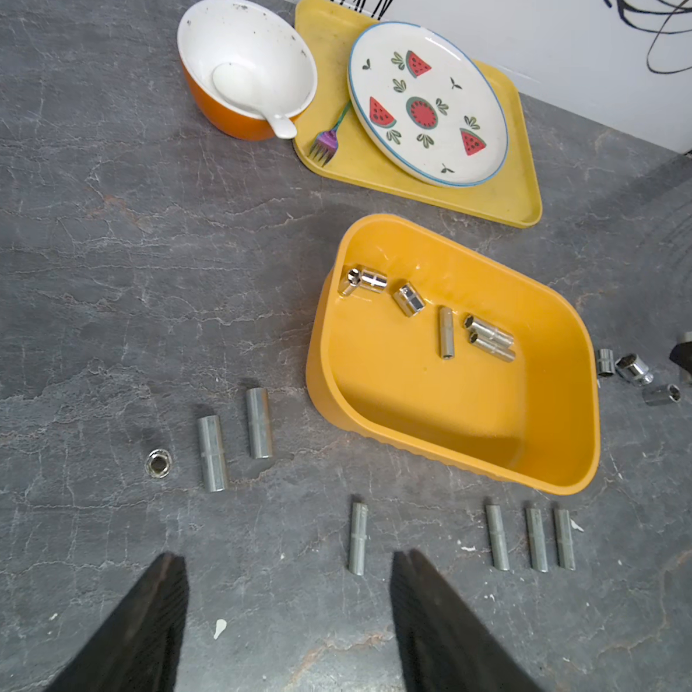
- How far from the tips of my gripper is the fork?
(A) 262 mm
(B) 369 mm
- B
